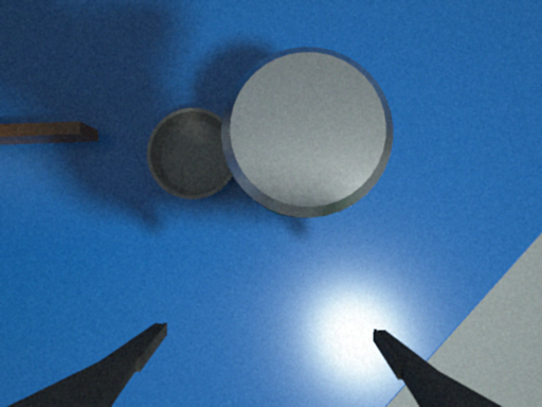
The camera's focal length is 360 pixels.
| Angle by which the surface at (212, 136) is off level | 0 degrees |
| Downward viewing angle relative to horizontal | 88 degrees |
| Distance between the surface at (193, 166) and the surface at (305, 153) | 13.7 centimetres |
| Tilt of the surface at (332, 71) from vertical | 90 degrees |
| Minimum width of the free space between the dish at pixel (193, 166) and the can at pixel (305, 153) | 0.5 centimetres |
